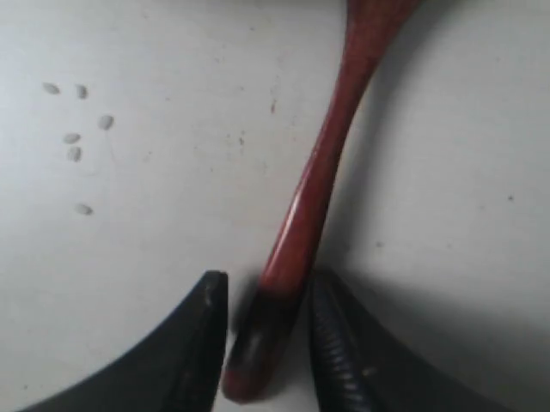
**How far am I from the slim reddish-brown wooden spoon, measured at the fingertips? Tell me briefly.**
I'd put it at 8.2 centimetres.

